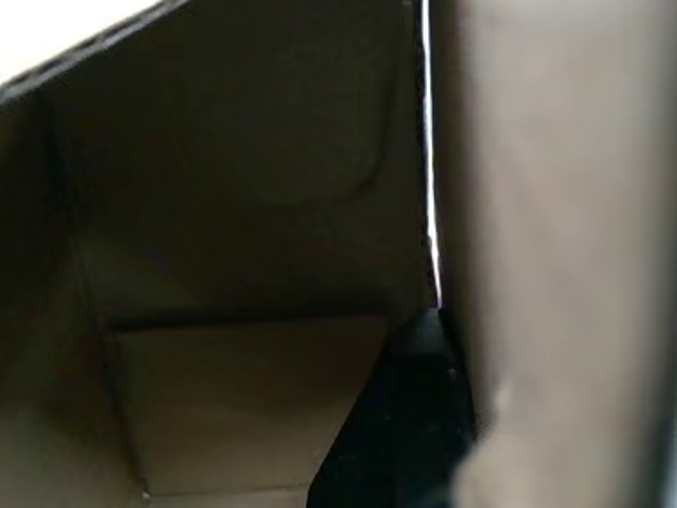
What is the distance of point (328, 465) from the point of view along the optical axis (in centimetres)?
7.2

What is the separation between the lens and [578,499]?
0.245 ft

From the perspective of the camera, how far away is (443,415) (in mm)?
75

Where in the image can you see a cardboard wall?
(584, 238)

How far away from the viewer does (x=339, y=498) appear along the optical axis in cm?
6.7

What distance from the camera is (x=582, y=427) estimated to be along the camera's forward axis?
111mm
